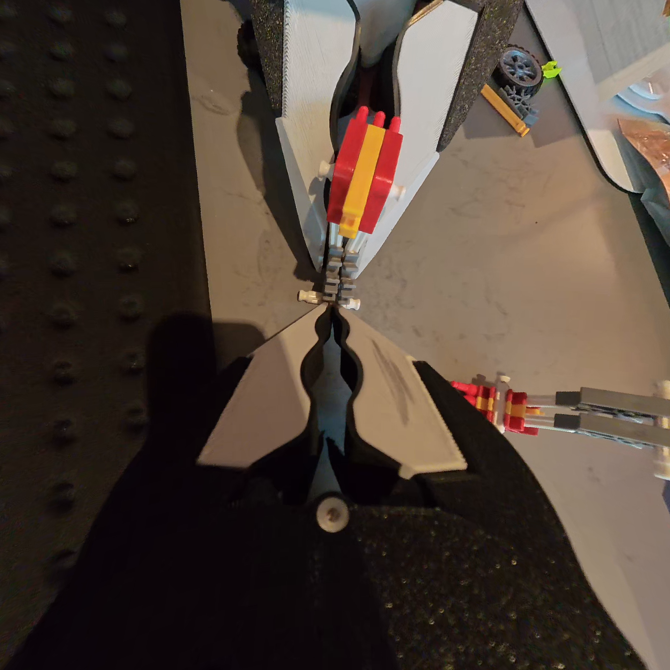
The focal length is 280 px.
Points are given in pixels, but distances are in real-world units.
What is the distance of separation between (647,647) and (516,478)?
0.658 ft

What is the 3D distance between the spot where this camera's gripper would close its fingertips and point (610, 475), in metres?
0.190

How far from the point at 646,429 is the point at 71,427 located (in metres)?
0.203

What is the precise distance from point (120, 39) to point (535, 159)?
0.269 m

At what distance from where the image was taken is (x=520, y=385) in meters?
0.168

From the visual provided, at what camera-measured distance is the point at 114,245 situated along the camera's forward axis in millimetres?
119

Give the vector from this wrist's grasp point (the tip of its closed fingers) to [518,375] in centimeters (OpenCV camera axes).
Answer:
(11.0, 3.9, 1.7)

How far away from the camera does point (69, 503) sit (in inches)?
3.85

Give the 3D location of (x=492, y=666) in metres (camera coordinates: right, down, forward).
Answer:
(0.020, 0.043, 0.036)

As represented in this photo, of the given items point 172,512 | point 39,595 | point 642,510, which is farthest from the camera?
point 642,510

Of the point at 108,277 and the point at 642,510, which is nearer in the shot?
the point at 108,277

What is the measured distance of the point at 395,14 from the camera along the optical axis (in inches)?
4.35

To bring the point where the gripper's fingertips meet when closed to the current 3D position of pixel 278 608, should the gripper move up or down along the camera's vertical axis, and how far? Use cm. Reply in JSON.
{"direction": "down", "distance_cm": 5.4}

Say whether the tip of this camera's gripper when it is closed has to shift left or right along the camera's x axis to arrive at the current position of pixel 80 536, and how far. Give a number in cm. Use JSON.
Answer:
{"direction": "left", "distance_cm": 8.8}

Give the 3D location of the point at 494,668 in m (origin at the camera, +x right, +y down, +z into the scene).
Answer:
(0.021, 0.043, 0.036)

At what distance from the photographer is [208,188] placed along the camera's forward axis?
0.155 m

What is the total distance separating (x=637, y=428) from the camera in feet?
0.318

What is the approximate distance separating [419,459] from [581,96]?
0.340 m

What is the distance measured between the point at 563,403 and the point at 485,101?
0.755ft

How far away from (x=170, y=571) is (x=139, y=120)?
17.7 cm

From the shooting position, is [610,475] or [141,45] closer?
[141,45]

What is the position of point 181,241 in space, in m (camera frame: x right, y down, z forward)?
(-0.071, -0.043, 0.129)

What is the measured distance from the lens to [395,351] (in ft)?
0.328

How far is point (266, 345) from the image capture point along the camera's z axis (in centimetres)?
10.2

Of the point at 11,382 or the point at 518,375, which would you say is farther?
the point at 518,375

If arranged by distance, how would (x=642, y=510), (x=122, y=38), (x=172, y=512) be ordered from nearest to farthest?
(x=172, y=512) → (x=122, y=38) → (x=642, y=510)

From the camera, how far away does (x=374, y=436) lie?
0.070 metres
